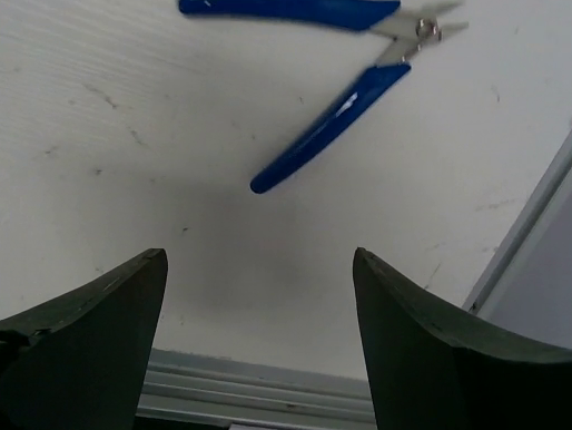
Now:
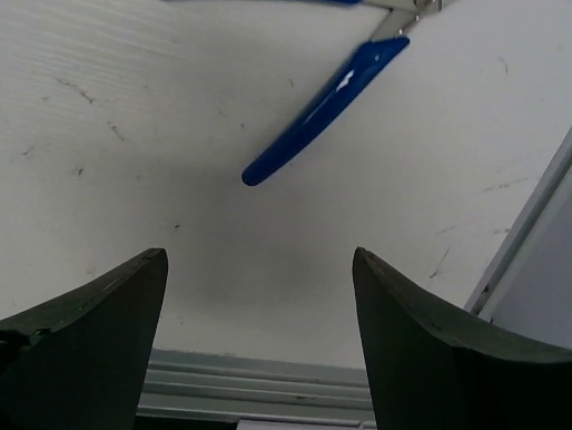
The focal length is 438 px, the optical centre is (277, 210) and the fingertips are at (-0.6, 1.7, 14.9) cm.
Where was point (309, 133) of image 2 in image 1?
[314, 148]
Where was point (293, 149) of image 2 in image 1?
[299, 161]
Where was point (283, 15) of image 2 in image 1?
[297, 38]
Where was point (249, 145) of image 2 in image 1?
[258, 156]
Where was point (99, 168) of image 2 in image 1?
[116, 170]
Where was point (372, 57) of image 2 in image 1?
[376, 80]
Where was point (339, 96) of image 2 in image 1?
[342, 117]
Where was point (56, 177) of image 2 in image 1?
[76, 176]
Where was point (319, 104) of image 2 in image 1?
[325, 121]
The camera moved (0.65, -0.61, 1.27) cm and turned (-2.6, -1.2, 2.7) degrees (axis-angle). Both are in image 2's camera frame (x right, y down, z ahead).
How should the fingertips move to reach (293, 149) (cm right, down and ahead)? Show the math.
In image 1: (299, 161)
Lens distortion: small
With the camera's turn undone = (299, 161) rotated by (2.6, 1.2, -2.7) degrees = (306, 139)
Parallax in x = 306 - 293 = 13 px
Pixels from centre = 306 - 277 = 29 px
Depth = (focal length * move right - pixels from centre * move ahead) / parallax = (438 * 0.65 - 29 * 1.27) / 13 = (284.7 - 36.83) / 13 = 247.87 / 13 = 19.1 cm
Right of the camera = (x - centre x) * depth / focal length = (293 - 277) * 19.1 / 438 = 0.7 cm
Down from the camera = (y - centre y) * depth / focal length = (149 - 210) * 19.1 / 438 = -2.7 cm
Offset = (right, down, depth) - fingertips = (0.7, -2.7, 19.1) - (-0.6, 1.7, 14.9) = (1.3, -4.4, 4.2) cm
If I closed now, would that point be between the fingertips? no
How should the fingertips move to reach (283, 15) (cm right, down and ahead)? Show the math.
In image 1: (297, 38)
Lens distortion: small
With the camera's turn undone = (297, 38) rotated by (2.6, 1.2, -2.7) degrees = (298, 13)
Parallax in x = 298 - 283 = 15 px
Pixels from centre = 298 - 277 = 21 px
Depth = (focal length * move right - pixels from centre * move ahead) / parallax = (438 * 0.65 - 21 * 1.27) / 15 = (284.7 - 26.67) / 15 = 258.03 / 15 = 17.2 cm
Right of the camera = (x - centre x) * depth / focal length = (283 - 277) * 17.2 / 438 = 0.2 cm
Down from the camera = (y - centre y) * depth / focal length = (15 - 210) * 17.2 / 438 = -7.7 cm
Offset = (right, down, depth) - fingertips = (0.2, -7.7, 17.2) - (-0.6, 1.7, 14.9) = (0.8, -9.4, 2.3) cm
If I closed now, would that point be between the fingertips? no
